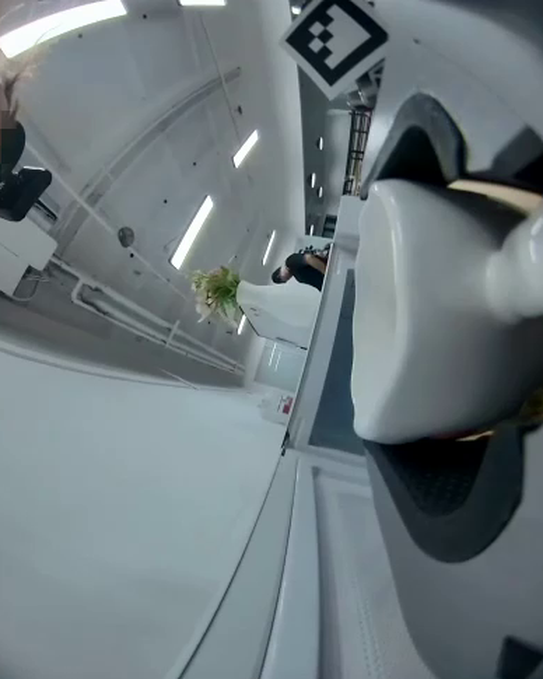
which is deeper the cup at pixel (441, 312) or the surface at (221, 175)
The surface at (221, 175) is further away.
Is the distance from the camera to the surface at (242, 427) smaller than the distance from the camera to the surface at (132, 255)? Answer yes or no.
Yes
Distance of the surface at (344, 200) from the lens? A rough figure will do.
Roughly 0.3 m.
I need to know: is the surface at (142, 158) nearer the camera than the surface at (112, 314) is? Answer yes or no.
No
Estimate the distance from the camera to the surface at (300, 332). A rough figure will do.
I'd estimate 2.1 m.
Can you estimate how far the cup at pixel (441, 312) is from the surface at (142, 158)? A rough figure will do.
Roughly 3.6 m in a straight line.
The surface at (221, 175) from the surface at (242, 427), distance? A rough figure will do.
About 4.9 m.
